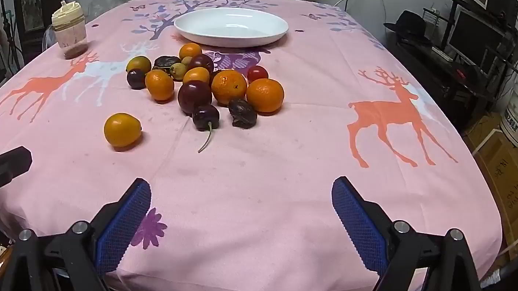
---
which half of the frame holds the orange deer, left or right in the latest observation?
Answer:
right
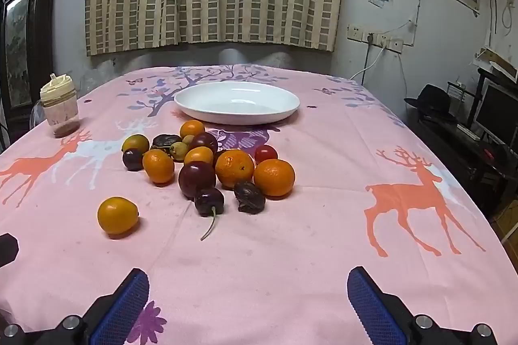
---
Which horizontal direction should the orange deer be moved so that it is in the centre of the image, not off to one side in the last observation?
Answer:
left
